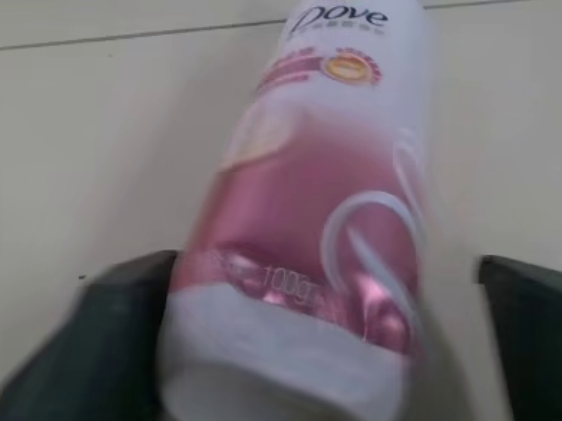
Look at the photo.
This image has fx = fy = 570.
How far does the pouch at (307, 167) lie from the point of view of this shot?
I can't tell, because I don't see any pouch.

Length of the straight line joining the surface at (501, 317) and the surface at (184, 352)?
It's about 5.1 centimeters.

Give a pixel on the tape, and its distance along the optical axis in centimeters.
I don't see the tape anywhere in the frame.

